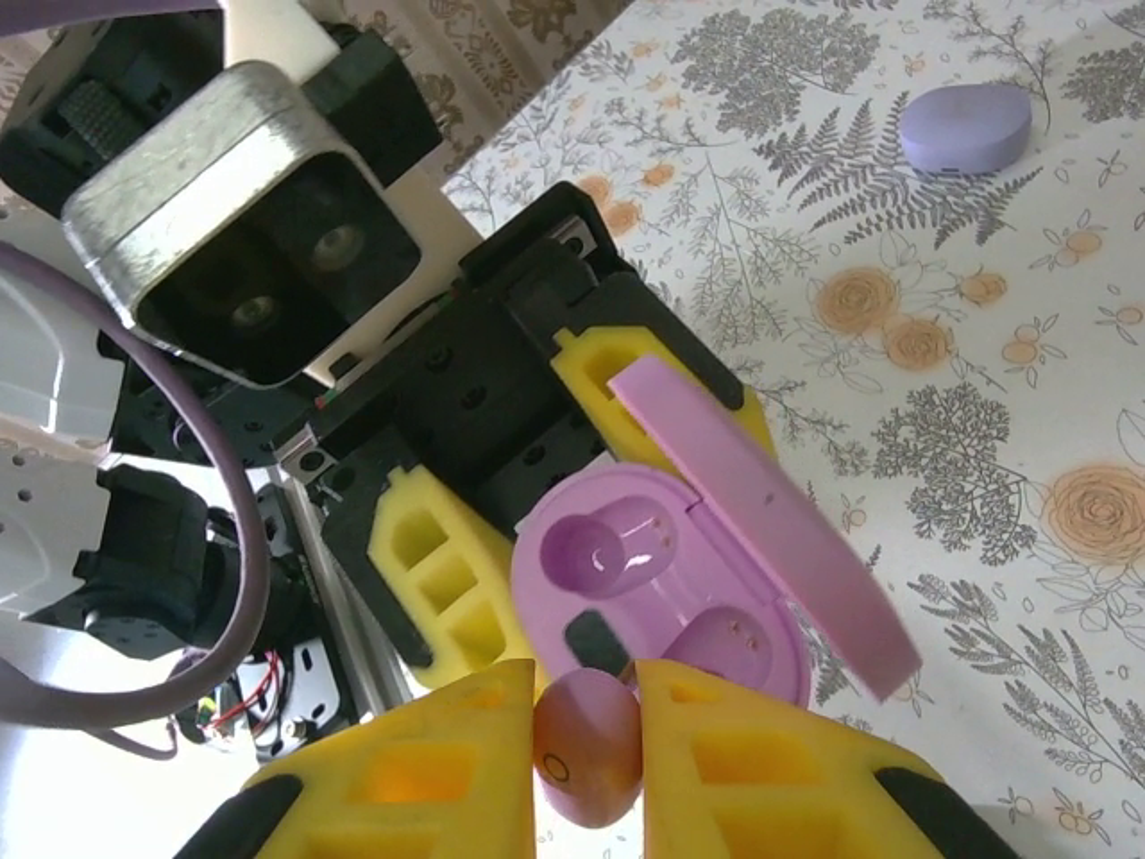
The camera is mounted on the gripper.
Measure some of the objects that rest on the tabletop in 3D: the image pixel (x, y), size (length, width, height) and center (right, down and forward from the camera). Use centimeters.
lavender oval case: [966, 127]; [5.7, 3.9, 2.6]; [20.0, -14.8, 35.0] cm

